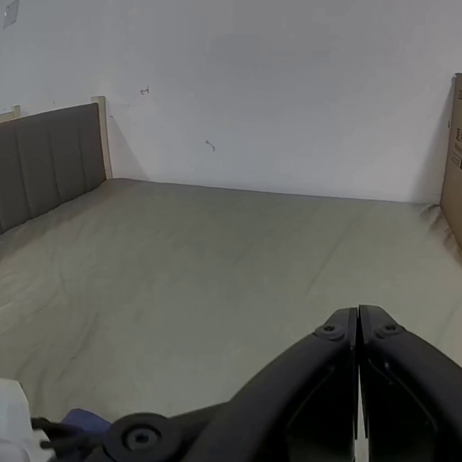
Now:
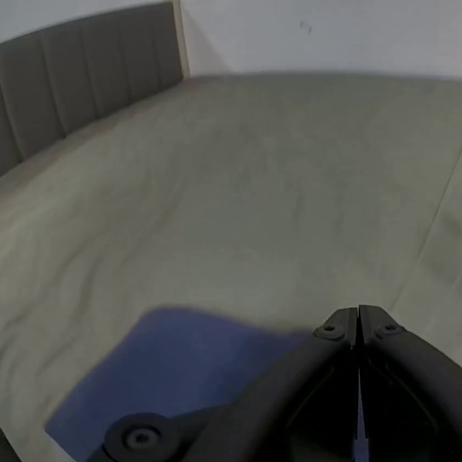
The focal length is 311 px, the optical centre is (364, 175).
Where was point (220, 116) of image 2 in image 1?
[127, 241]
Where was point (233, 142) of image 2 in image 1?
[133, 274]
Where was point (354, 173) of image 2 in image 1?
[211, 315]
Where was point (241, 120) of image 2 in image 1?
[142, 249]
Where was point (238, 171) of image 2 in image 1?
[134, 304]
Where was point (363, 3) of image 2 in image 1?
[258, 127]
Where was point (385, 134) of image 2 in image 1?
[245, 275]
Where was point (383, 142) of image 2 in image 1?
[242, 283]
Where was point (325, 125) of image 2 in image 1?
[203, 262]
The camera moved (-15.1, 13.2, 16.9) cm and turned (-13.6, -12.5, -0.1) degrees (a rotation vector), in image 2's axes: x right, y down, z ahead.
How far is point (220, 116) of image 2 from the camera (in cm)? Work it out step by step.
Same point in image 1: (127, 241)
Lens distortion: too large to triangulate
Estimated depth ≈ 64.3 cm
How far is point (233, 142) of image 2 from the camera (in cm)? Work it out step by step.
Same point in image 1: (133, 274)
Lens distortion: too large to triangulate
Estimated depth ≈ 52.1 cm
